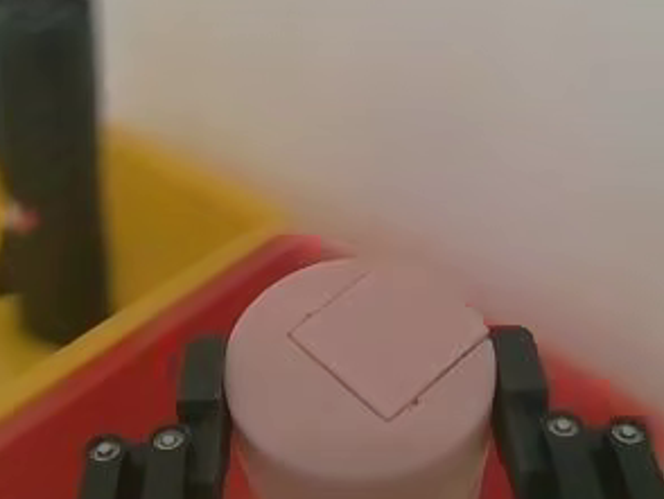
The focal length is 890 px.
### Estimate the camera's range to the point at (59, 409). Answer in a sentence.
The z-distance from the camera to the point at (59, 409) is 29.6 centimetres.

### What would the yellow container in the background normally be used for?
It would normally be used for holding or sorting items.

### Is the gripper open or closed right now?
Closed around an object.

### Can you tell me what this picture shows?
A black two-fingered gripper holds a pale pink round object with a square outline on its top, with a red bin, a yellow bin holding a dark upright object, and a pale blurry surface behind it.

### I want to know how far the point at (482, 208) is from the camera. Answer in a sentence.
The distance between the lens and the point at (482, 208) is 37.2 centimetres.

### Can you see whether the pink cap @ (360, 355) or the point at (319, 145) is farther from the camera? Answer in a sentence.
Between the pink cap @ (360, 355) and the point at (319, 145), the one lying at greater depth is the point at (319, 145).

